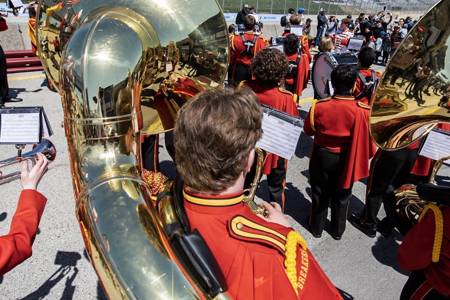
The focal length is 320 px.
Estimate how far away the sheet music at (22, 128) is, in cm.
204.1
